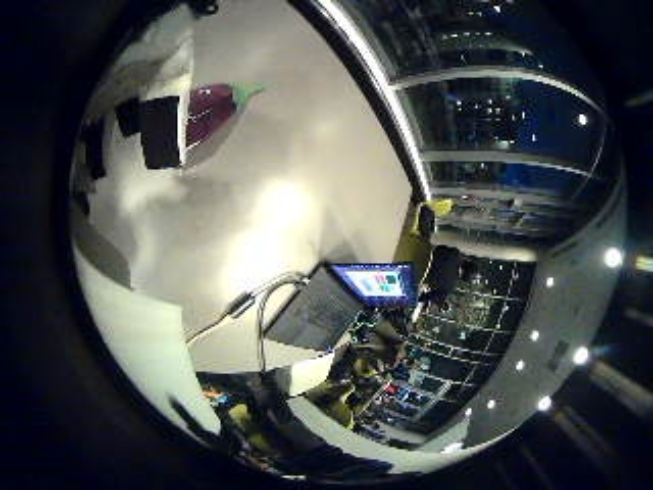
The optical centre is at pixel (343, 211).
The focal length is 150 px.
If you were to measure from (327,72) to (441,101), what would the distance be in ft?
11.93

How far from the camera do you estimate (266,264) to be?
0.937 ft

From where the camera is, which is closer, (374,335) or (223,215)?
(223,215)

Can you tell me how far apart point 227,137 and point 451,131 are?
412.9cm

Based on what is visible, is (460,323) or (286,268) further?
(460,323)

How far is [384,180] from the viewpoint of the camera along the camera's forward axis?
24.66 inches

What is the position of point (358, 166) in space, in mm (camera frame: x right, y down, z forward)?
(38, -119, 487)

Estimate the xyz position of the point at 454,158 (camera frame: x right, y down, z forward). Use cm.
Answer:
(162.7, -67.9, 195.9)

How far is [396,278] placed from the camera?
1.156 ft

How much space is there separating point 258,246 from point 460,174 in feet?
13.37

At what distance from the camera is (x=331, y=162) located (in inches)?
15.72

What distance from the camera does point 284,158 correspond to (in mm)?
300

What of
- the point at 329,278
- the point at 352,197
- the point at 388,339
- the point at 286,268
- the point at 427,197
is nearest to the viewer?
the point at 286,268

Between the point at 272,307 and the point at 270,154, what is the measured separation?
0.34 meters

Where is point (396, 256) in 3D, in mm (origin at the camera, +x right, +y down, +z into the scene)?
(365, 384, 1041)

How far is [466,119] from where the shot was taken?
259.5 centimetres

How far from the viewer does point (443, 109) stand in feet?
8.81

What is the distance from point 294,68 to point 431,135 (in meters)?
3.04

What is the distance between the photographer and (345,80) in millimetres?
397

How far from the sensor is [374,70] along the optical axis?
1.14 metres

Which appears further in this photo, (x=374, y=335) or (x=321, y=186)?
(x=374, y=335)

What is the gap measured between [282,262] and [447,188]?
10.685 ft

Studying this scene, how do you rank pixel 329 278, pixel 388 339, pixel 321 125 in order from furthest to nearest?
pixel 388 339
pixel 329 278
pixel 321 125
